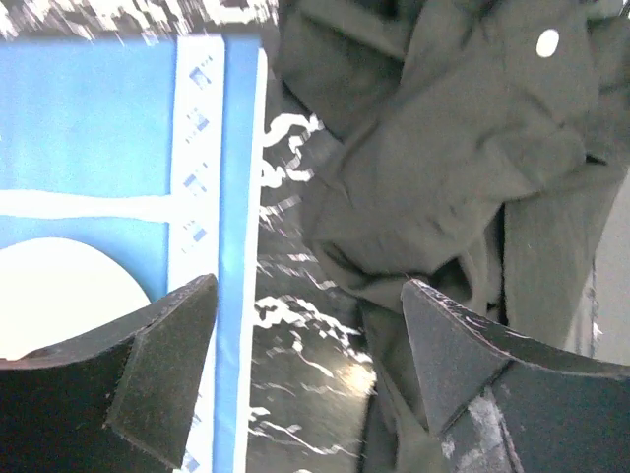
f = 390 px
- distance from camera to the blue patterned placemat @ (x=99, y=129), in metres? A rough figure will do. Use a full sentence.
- The distance between the lens and the blue patterned placemat @ (x=99, y=129) is 0.37 m.
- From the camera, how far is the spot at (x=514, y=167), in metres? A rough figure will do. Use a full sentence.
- From the viewpoint of this photo, the spot at (x=514, y=167) is 0.23 m away.
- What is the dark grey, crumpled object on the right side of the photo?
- A piece of cloth
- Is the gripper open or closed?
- The gripper is open.
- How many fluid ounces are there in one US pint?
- There are 16 US fluid ounces in one US pint.
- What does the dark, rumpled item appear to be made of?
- Fabric
